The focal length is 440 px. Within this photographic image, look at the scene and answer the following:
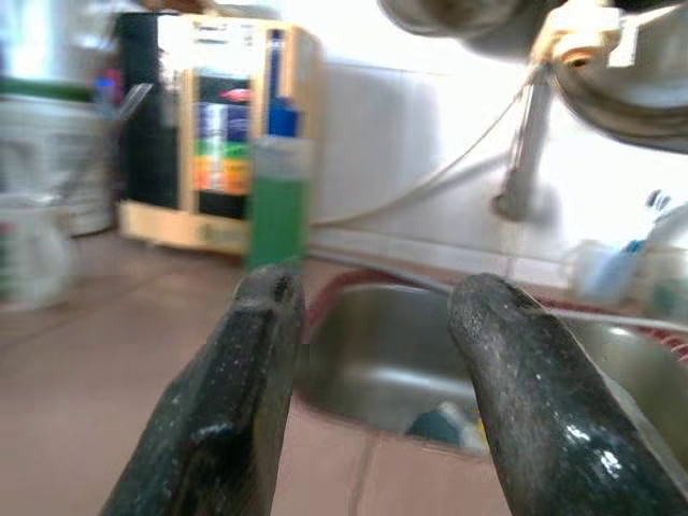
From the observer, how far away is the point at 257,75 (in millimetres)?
469

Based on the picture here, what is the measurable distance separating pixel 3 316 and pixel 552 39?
55.3 cm

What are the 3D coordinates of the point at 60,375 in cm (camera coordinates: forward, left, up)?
(31.0, 20.5, -8.7)

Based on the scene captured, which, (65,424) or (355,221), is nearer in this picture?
(65,424)

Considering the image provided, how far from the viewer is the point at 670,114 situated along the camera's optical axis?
495mm

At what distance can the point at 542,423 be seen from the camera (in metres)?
0.061

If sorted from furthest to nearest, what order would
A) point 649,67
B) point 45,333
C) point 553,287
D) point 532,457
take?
point 553,287 → point 649,67 → point 45,333 → point 532,457

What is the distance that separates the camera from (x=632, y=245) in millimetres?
543

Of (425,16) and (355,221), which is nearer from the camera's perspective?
(425,16)

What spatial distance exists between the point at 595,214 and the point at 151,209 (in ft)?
1.956

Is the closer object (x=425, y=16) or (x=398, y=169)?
(x=425, y=16)

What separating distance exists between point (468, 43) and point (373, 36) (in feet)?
0.427

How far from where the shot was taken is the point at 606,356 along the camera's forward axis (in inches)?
21.52

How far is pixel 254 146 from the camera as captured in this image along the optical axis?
413mm

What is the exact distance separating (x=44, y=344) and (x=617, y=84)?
25.29 inches

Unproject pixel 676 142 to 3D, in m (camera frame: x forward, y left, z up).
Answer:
(0.540, -0.417, 0.142)

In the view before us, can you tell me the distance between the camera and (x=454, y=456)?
10.88 inches

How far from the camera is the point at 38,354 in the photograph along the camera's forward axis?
0.333 meters

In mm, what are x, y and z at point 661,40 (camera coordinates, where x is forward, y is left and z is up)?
(479, -352, 239)

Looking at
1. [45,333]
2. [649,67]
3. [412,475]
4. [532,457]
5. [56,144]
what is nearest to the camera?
[532,457]

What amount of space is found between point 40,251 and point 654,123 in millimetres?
661

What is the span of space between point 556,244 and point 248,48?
486 mm

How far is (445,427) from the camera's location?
445 millimetres
